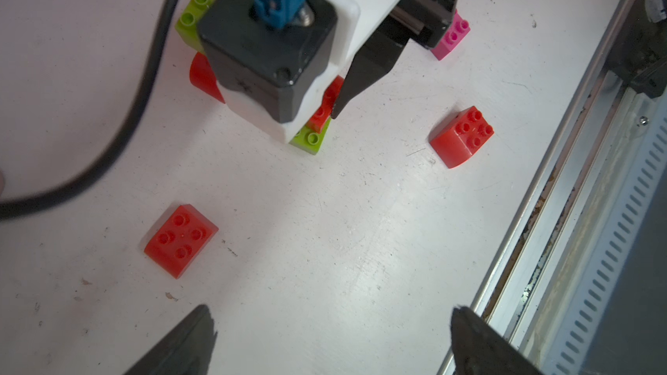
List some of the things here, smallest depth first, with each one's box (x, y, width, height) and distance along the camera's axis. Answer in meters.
red toy brick: [144, 205, 75, 74]; 0.198 m
red toy brick: [189, 52, 36, 51]; 0.213 m
red toy brick: [430, 106, 64, 62]; 0.240 m

